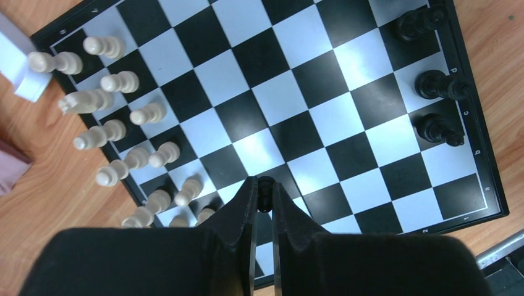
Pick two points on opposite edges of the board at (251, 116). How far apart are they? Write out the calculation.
Actual span ≈ 30.8 cm
Edges: (81, 116), (482, 116)
Apparent span = 482 - 81 = 401 px
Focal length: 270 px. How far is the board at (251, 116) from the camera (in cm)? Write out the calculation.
Distance from the camera = focal length * actual span / apparent span = 270 * 30.8 / 401 = 20.7 cm
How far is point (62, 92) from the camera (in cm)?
23.2
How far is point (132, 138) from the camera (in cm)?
22.0
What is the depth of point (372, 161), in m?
0.20
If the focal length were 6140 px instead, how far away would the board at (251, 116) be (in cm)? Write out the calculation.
Distance from the camera = focal length * actual span / apparent span = 6140 * 30.8 / 401 = 471.6 cm
